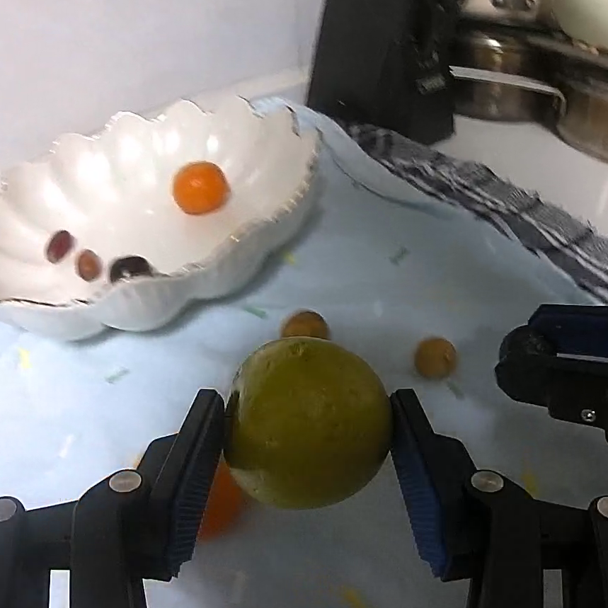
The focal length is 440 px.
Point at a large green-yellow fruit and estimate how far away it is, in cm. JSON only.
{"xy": [308, 406], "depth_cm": 9.5}
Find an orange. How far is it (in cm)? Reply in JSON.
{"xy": [202, 189], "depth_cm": 31.7}
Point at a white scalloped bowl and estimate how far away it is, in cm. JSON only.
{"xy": [103, 189], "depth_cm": 36.3}
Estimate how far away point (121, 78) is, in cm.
37.1
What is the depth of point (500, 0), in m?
0.381
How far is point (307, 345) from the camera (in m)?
0.109
